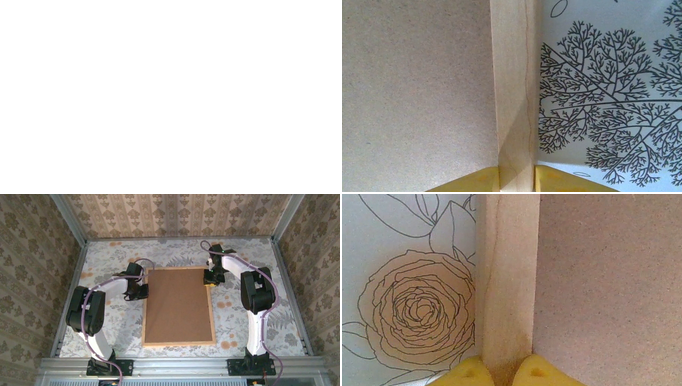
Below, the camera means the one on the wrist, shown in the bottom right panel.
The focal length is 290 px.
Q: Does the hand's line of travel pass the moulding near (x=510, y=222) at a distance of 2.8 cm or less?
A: Nope
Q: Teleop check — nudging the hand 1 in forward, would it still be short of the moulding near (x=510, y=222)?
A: Nope
